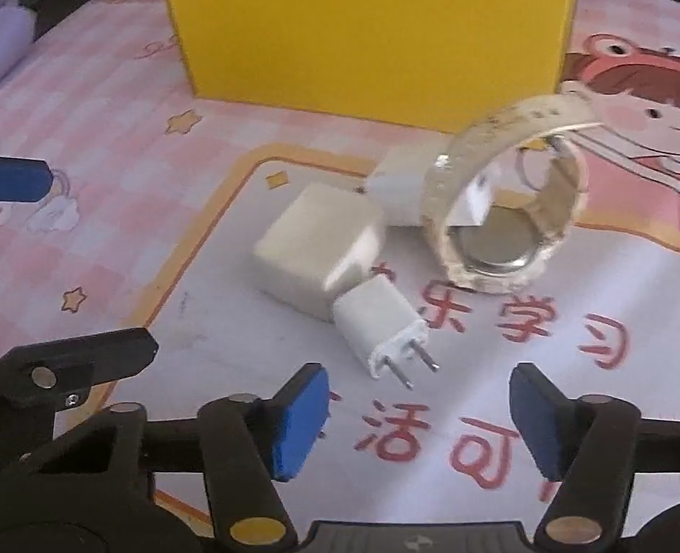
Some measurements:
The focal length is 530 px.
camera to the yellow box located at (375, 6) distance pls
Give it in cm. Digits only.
24.7
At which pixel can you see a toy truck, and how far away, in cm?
toy truck not found
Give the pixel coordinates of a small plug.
(377, 324)
